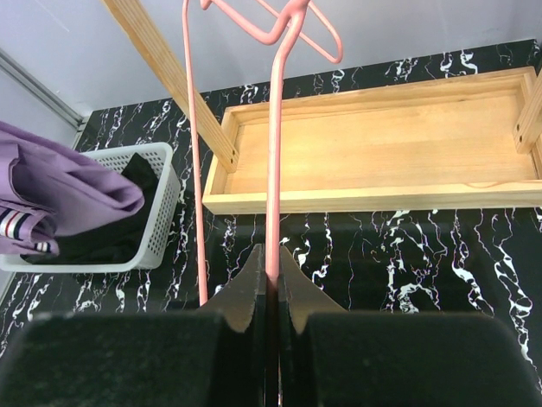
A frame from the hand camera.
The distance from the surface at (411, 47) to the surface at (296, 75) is 9.9 inches.
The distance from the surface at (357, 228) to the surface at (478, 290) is 7.7 inches.
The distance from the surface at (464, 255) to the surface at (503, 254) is 2.0 inches.
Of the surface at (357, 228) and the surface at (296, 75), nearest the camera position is the surface at (357, 228).
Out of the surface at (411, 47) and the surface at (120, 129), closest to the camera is the surface at (411, 47).
